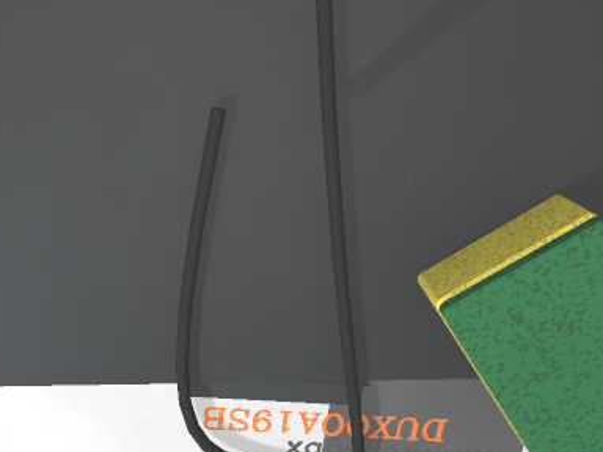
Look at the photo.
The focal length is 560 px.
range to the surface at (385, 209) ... 9 inches
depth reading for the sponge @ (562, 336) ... 9 inches
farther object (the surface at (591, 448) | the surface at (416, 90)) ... the surface at (591, 448)
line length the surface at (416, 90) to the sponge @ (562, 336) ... 4 inches
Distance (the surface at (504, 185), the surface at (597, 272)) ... 2 inches
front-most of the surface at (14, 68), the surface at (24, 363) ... the surface at (14, 68)
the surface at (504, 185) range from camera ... 9 inches
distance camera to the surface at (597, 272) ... 9 inches
